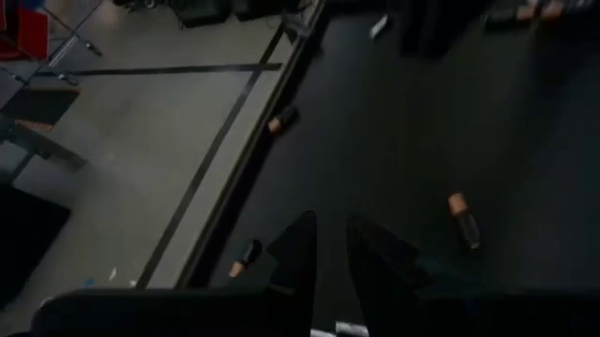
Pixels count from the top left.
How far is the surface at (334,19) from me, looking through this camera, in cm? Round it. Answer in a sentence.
The range from the camera to the surface at (334,19) is 52 cm.
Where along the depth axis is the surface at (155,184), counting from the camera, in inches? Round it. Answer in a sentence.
Seen from the camera, the surface at (155,184) lies at a depth of 71 in.
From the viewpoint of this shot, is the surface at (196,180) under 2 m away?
Yes
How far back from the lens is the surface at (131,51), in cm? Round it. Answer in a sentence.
The surface at (131,51) sits 292 cm from the camera.
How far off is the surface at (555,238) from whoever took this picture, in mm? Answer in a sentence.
In this image, the depth of the surface at (555,238) is roughly 250 mm.
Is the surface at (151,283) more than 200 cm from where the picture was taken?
No
